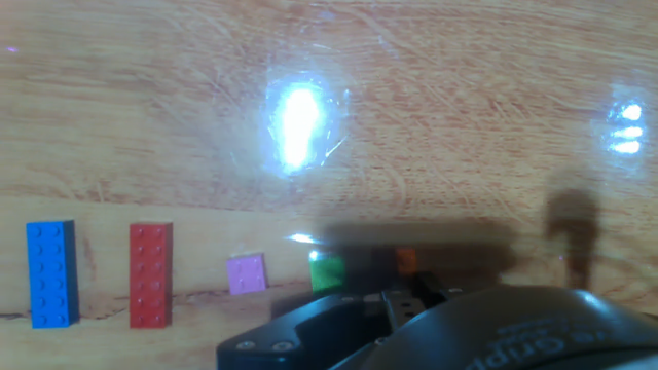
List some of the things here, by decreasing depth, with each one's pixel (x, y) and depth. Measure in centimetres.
1. green lego brick: [328, 273], 22.0 cm
2. purple lego brick: [246, 274], 21.4 cm
3. red lego brick: [150, 245], 21.1 cm
4. blue lego brick: [51, 253], 20.8 cm

